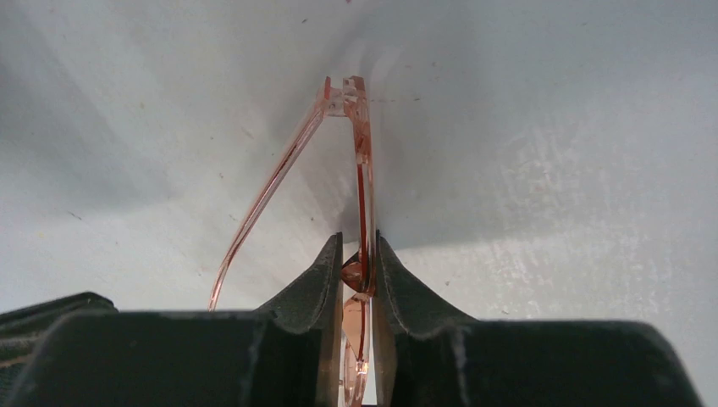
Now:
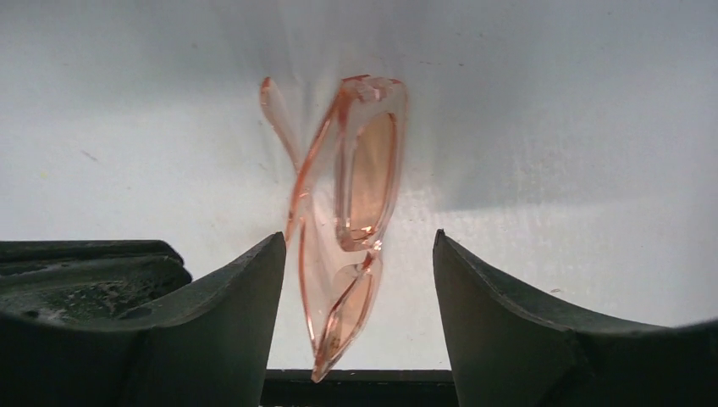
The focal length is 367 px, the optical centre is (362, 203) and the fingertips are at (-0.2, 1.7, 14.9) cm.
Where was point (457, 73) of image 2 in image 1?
[415, 108]
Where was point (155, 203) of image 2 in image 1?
[143, 255]
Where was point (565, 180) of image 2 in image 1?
[558, 214]
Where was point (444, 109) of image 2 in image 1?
[408, 149]
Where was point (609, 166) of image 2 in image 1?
[610, 197]
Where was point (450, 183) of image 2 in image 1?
[428, 225]
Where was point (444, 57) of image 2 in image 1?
[399, 93]
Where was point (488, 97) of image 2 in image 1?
[455, 132]
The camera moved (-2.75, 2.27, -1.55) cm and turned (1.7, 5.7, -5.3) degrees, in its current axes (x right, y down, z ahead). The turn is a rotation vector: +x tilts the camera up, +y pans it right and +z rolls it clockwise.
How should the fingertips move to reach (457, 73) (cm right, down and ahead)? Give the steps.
In image 1: (415, 108)
Lens distortion: small
Without the rotation = (415, 108) rotated by (-1.7, -5.7, 5.3) degrees = (386, 124)
Disparity in x = 386 - 457 = -71 px
Pixels from centre = 386 - 362 = 24 px
Depth = (focal length · move right - pixels from centre · move ahead) / disparity = (367 · (-2.75) - 24 · (-1.55)) / (-71) = (-1009.25 - (-37.2)) / (-71) = -972.05 / (-71) = 13.7 cm
Right of the camera = (x - centre x) · depth / focal length = (457 - 362) · 13.7 / 367 = 3.5 cm
Down from the camera = (y - centre y) · depth / focal length = (73 - 203) · 13.7 / 367 = -4.9 cm
Offset = (right, down, depth) - fingertips = (3.5, -4.9, 13.7) - (-0.2, 1.7, 14.9) = (3.7, -6.6, -1.2) cm
Is that point where the fingertips would close? no
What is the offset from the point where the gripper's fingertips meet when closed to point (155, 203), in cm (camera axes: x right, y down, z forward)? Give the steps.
In image 1: (143, 255)
Lens distortion: small
Without the rotation = (143, 255) rotated by (-1.7, -5.7, 5.3) degrees = (84, 246)
Disparity in x = 84 - 155 = -71 px
Pixels from centre = 84 - 362 = -278 px
Depth = (focal length · move right - pixels from centre · move ahead) / disparity = (367 · (-2.75) - (-278) · (-1.55)) / (-71) = (-1009.25 - 430.9) / (-71) = -1440.15 / (-71) = 20.3 cm
Right of the camera ≈ -11.6 cm
Down from the camera ≈ 0.0 cm
Offset = (right, down, depth) - fingertips = (-11.6, 0.0, 20.3) - (-0.2, 1.7, 14.9) = (-11.4, -1.7, 5.4) cm
Is that point where the fingertips would close? no
